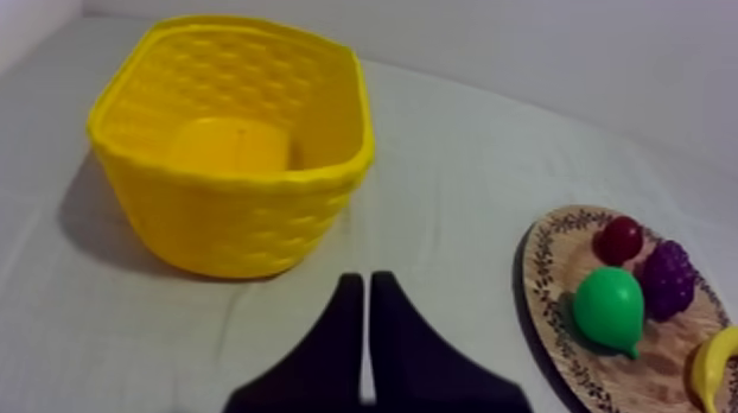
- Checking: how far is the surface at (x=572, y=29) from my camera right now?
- About 0.668m from the camera.
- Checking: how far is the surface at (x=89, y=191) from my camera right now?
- About 0.372m from the camera.
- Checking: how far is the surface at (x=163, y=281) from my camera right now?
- About 0.327m from the camera.
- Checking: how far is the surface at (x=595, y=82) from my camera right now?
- About 0.727m from the camera.
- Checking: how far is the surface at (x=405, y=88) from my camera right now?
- About 0.672m from the camera.
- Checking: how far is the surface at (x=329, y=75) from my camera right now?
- About 0.438m from the camera.
